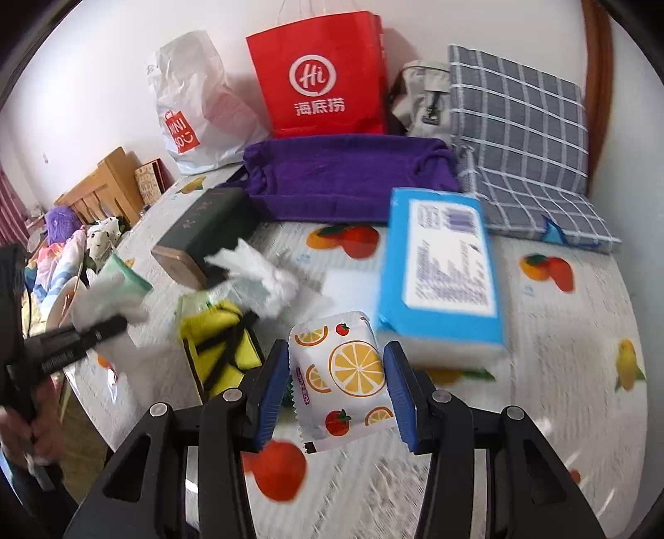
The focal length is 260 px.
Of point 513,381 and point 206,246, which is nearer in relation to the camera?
point 513,381

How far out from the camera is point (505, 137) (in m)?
0.274

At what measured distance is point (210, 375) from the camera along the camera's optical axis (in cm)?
17.8

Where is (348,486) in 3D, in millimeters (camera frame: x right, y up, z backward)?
(8, -146, -139)

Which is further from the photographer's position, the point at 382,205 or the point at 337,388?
the point at 382,205

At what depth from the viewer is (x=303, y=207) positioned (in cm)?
29.5

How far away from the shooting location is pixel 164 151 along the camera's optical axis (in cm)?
64.7

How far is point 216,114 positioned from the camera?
36.9cm

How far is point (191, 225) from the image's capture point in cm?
25.0

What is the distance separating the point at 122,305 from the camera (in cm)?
18.3

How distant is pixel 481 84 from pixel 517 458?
16.62 inches

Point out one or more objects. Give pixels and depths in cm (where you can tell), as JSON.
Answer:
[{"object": "counter", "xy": [560, 353]}, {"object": "blue tissue pack", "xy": [444, 265], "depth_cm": 17.3}, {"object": "fruit-print tissue pack", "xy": [345, 373], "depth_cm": 10.9}]

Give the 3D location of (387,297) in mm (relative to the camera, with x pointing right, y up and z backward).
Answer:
(33, -10, -166)

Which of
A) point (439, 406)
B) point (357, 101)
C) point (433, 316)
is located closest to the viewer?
point (439, 406)

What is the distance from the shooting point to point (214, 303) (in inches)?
8.58

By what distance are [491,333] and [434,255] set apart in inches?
2.82

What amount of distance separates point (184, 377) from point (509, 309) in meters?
0.320

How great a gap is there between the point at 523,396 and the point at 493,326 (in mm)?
83
